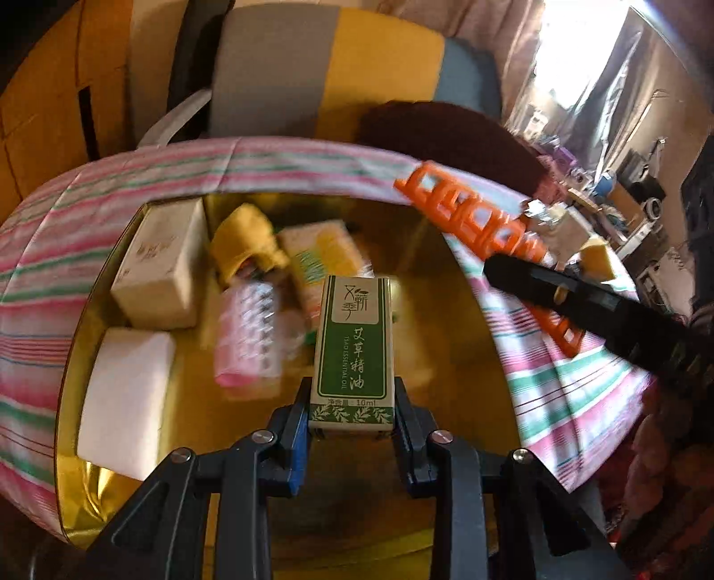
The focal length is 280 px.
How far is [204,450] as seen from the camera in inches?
5.57

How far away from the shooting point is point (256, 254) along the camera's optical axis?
0.583 feet

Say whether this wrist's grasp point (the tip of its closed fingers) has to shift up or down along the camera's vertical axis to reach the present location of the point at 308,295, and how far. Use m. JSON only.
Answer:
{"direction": "up", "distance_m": 0.045}

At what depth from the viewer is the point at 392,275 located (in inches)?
10.08

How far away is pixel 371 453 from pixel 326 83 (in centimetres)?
96.7

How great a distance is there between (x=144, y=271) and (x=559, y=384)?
383 millimetres

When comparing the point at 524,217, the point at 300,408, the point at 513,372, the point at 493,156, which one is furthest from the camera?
the point at 493,156

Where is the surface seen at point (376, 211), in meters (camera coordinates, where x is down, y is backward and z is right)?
(-0.094, -0.247, 0.024)

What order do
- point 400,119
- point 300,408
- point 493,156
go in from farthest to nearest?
1. point 400,119
2. point 493,156
3. point 300,408

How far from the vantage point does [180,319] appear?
17.1 cm

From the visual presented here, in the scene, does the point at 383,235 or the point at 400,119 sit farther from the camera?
the point at 400,119

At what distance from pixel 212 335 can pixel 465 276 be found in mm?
196

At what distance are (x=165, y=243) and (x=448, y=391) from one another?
238mm

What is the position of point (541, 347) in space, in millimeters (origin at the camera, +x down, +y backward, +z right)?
(40, -247, 209)

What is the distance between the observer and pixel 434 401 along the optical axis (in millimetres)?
193

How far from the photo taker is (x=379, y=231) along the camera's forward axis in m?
0.26

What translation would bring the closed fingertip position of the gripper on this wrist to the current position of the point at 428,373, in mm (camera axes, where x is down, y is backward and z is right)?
(14, -74, 60)

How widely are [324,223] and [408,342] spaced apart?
120mm

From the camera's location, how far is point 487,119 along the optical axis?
0.56 metres

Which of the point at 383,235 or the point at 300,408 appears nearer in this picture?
the point at 300,408

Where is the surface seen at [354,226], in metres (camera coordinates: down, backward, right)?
(-0.082, -0.257, 0.003)

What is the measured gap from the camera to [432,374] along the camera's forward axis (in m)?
0.20

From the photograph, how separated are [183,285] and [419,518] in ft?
0.74

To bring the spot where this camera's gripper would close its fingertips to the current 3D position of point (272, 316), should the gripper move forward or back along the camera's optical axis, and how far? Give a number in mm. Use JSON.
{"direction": "forward", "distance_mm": 44}

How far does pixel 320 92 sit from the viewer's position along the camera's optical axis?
67.7 centimetres

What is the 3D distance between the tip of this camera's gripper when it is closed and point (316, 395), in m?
0.04

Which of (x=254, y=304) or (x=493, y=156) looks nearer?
(x=254, y=304)
